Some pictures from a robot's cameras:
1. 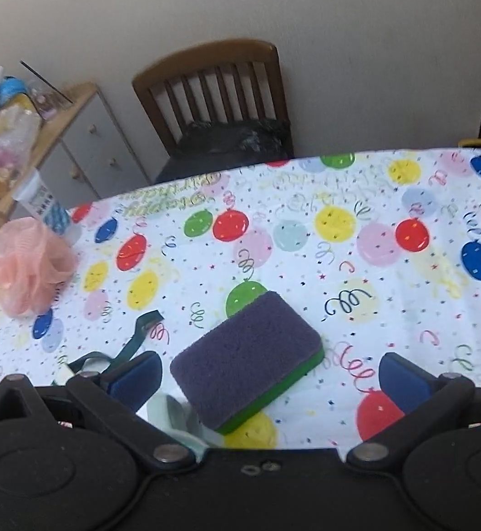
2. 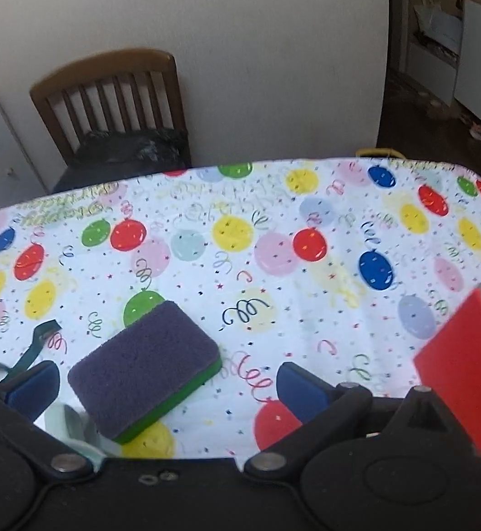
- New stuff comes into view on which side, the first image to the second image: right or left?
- Right
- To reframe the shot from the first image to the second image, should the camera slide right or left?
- Right
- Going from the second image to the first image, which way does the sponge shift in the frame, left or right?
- Right
